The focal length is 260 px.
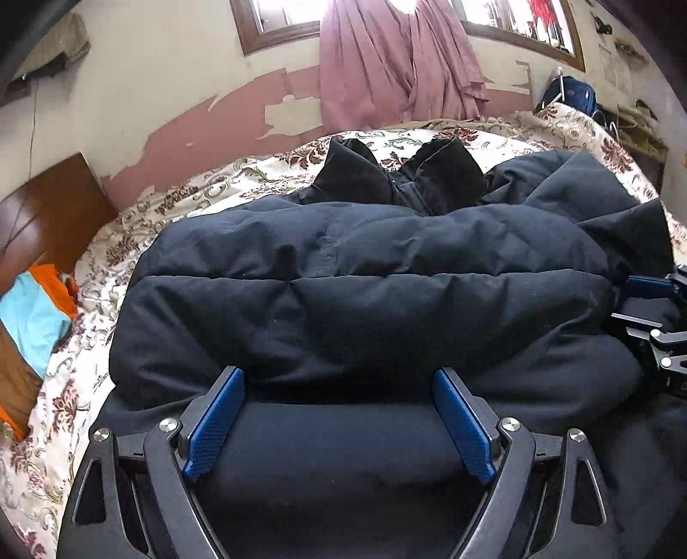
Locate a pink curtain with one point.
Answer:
[395,60]

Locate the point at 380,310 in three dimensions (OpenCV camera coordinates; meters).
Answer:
(0.017, 0.004, 0.109)

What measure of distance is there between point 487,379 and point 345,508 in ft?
0.264

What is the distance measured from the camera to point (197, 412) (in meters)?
0.077

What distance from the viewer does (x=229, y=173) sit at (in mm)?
678

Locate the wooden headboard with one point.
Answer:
(47, 207)

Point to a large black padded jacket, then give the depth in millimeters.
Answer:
(365, 293), 113 millimeters

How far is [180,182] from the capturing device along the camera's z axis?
2.984 ft

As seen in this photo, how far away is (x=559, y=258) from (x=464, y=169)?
7.90 inches

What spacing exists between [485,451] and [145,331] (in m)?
0.152

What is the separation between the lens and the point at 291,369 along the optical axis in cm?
11.0

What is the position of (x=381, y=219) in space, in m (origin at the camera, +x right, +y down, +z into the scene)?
(0.024, -0.047, 0.147)

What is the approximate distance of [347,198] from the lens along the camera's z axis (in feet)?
0.862

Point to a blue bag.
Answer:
[571,93]

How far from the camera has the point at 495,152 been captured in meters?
0.483

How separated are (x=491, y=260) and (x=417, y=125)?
2.995 feet

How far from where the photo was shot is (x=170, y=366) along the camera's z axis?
106 mm

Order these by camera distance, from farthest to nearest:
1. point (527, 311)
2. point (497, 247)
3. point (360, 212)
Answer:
point (360, 212) → point (497, 247) → point (527, 311)

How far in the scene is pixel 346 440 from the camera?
0.088m

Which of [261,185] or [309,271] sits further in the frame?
[261,185]

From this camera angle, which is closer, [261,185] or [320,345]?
[320,345]
